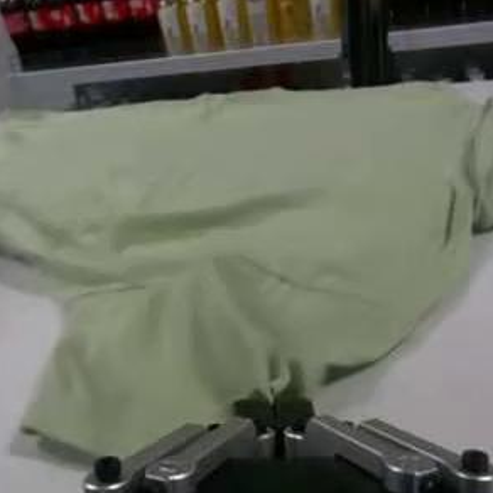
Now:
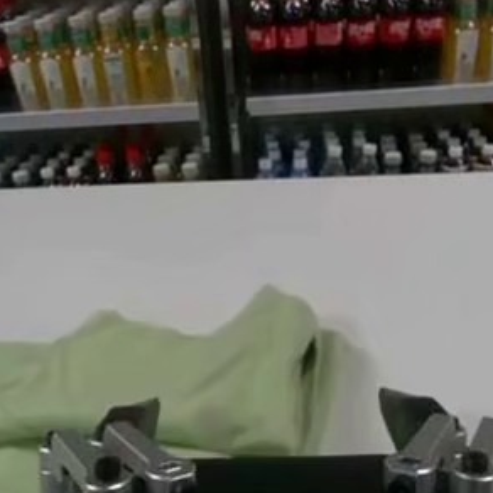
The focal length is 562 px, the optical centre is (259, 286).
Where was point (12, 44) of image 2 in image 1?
out of view
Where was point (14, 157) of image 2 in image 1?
hidden
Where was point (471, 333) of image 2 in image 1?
out of view
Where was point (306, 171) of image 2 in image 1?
hidden
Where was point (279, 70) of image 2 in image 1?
[424, 1]
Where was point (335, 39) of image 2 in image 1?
out of view
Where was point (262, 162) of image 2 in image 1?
hidden
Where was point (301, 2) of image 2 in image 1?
out of view
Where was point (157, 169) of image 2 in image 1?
hidden
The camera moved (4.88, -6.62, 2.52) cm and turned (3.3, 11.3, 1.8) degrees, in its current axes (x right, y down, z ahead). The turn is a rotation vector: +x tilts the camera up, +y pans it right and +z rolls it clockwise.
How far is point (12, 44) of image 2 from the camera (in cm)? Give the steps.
Match in image 1: out of view, so can't triangulate
Depth ≈ 127.5 cm
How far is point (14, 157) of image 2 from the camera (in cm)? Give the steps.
Match in image 1: hidden, so can't triangulate
Depth ≈ 153.7 cm
